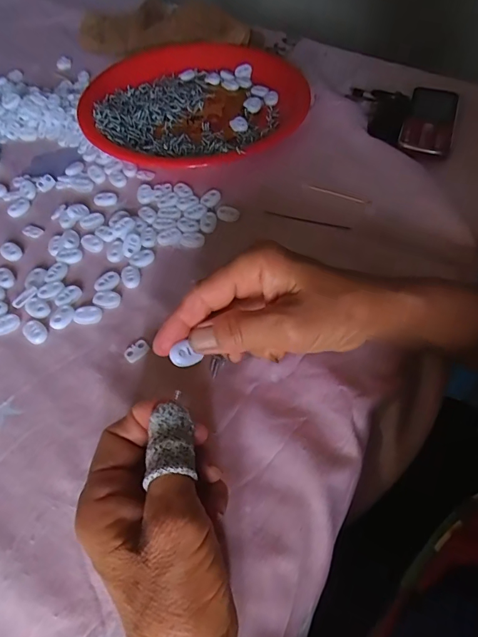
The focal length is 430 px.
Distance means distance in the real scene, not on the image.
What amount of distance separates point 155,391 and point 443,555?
0.200 meters

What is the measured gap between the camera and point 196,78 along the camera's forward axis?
53.7cm

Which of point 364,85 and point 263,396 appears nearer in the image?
point 263,396

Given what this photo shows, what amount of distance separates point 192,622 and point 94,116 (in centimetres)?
47.8

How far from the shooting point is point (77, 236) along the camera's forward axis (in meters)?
0.386

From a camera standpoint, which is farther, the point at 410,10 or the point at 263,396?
the point at 410,10

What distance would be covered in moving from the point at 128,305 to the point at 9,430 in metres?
0.123

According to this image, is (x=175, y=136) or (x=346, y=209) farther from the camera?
(x=175, y=136)

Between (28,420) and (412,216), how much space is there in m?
0.361

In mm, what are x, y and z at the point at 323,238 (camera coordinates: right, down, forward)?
(77, -73, 391)

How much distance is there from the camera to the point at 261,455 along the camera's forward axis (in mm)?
273

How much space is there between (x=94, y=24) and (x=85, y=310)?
0.497 m

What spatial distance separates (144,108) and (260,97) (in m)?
0.136

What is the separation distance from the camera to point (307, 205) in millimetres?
404

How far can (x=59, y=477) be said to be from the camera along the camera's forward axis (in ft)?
0.888

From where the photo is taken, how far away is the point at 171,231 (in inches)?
15.33

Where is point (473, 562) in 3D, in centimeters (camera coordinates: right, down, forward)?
(11.5, 12.0, 21.0)

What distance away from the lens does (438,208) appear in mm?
394

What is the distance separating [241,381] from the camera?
0.306m

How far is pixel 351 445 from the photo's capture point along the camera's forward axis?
0.898 feet

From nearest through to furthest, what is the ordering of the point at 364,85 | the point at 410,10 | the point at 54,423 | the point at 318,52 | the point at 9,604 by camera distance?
the point at 9,604
the point at 54,423
the point at 364,85
the point at 318,52
the point at 410,10

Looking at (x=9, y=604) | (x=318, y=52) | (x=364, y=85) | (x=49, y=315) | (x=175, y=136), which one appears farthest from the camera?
(x=318, y=52)

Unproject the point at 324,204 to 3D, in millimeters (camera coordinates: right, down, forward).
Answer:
(81, -108, 407)
